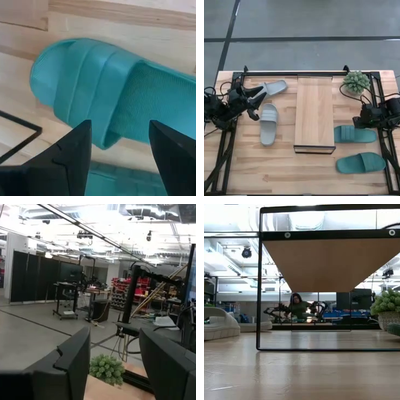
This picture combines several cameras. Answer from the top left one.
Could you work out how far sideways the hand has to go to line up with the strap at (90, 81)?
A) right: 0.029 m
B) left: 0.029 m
B
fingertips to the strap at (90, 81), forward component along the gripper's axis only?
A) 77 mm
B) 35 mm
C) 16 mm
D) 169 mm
A
